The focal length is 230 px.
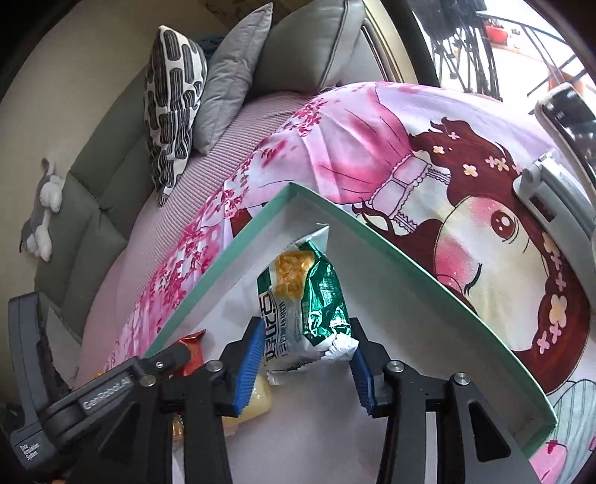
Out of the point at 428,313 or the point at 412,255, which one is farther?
the point at 412,255

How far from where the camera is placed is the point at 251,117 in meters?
0.39

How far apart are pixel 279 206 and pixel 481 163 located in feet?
0.54

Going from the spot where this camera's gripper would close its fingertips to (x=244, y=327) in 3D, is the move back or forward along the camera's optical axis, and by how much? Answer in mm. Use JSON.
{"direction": "forward", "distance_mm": 43}

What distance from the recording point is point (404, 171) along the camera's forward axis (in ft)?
0.49

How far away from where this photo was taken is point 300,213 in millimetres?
182

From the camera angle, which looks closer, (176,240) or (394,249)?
(394,249)

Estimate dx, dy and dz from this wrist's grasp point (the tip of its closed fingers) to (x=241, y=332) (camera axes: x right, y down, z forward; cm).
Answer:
(-4.9, 1.9, 4.2)

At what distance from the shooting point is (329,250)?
0.15 m

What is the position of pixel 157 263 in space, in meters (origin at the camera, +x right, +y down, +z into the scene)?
(-0.266, 0.002, 0.360)

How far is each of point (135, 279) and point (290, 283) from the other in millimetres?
456

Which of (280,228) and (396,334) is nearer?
(396,334)

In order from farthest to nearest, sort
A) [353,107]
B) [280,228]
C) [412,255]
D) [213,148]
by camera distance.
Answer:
[213,148], [353,107], [280,228], [412,255]

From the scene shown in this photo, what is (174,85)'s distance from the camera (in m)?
0.28

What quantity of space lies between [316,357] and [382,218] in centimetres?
10.2

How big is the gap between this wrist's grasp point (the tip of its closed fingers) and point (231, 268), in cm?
9.4

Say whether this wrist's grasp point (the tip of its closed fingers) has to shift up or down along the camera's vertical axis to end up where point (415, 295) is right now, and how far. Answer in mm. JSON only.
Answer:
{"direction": "up", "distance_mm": 19}

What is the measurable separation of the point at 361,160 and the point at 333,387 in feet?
0.58

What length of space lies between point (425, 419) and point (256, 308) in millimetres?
145

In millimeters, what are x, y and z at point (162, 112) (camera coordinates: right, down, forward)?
(-272, -293, 314)

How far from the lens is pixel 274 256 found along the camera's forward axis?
18.8cm

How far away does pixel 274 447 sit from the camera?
0.11m

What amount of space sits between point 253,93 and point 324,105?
29.6 centimetres

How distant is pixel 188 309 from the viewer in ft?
0.64

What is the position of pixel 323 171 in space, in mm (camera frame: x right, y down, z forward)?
(20, -85, 202)

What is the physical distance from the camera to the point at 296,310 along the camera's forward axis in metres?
0.10

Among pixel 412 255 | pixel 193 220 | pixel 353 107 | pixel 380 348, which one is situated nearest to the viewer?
pixel 380 348
